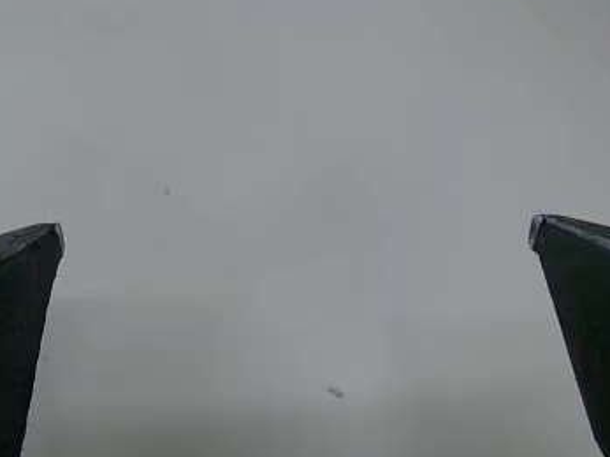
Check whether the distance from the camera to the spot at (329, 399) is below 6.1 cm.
no

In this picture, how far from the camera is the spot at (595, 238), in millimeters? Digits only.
90

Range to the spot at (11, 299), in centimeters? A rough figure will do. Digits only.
8

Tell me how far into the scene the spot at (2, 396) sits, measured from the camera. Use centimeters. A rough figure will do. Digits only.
8

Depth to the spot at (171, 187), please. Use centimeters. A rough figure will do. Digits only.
15

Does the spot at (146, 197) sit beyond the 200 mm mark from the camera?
no

